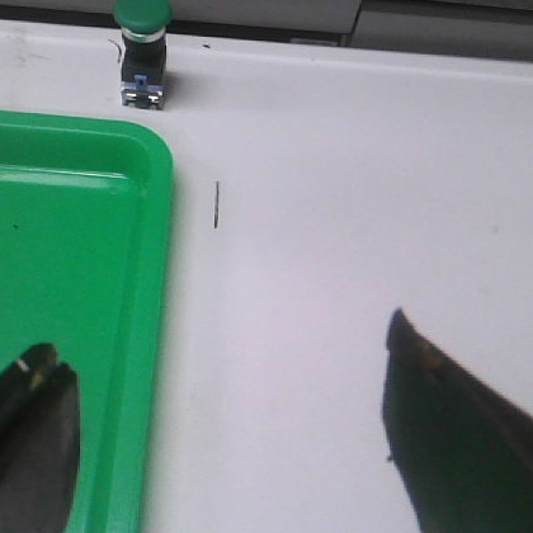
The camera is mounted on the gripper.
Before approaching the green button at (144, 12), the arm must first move five centimetres left and five centimetres up.
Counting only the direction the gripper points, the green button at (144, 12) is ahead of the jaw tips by thirty-two centimetres.
